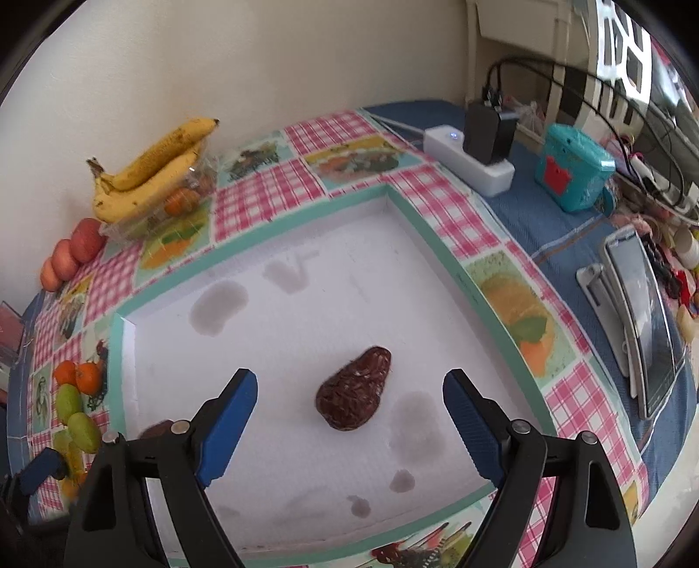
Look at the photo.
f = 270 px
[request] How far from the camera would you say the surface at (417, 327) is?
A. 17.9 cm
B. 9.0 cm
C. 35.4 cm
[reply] A
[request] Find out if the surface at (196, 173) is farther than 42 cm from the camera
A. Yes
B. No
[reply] B
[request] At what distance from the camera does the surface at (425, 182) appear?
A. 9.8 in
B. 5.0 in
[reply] A
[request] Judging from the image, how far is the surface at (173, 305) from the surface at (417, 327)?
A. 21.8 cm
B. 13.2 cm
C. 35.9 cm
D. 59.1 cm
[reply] A
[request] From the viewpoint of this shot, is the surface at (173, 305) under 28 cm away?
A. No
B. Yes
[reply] B
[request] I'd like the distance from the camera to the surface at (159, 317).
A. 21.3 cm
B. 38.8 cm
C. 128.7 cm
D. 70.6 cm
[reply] A
